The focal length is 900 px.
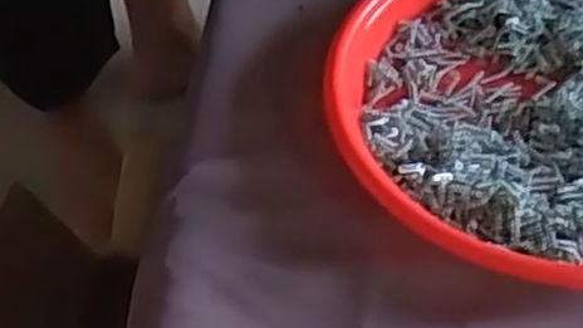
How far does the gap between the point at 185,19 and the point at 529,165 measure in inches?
30.28

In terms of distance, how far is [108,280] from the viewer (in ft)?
2.651

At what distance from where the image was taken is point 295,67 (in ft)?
1.615

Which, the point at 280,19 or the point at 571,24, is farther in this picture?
the point at 280,19

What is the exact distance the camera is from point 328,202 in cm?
42.6

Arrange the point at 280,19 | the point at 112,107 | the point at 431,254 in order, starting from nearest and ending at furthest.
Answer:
the point at 431,254 → the point at 280,19 → the point at 112,107

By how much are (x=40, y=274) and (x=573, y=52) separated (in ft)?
1.700

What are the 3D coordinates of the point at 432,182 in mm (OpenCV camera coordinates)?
(66, 9, 417)

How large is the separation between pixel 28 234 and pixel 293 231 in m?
0.423

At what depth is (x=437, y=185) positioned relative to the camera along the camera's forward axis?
0.416 meters

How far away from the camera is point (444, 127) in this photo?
444mm

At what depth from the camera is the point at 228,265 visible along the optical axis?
16.26 inches

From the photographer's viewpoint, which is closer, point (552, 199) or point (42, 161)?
point (552, 199)

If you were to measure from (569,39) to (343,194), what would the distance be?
0.155 metres

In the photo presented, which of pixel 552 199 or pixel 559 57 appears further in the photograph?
pixel 559 57

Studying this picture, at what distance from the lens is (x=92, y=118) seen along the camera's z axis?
3.993 feet

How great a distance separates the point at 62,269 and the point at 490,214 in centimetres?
49.3

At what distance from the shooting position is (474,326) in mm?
382

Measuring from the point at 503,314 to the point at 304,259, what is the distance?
92 millimetres

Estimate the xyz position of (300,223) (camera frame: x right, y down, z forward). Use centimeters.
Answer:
(0.5, 2.8, 42.2)

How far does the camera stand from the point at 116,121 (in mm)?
1215

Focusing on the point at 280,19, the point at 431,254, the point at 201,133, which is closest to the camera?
the point at 431,254

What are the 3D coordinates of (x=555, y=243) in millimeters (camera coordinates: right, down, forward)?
(117, 35, 392)
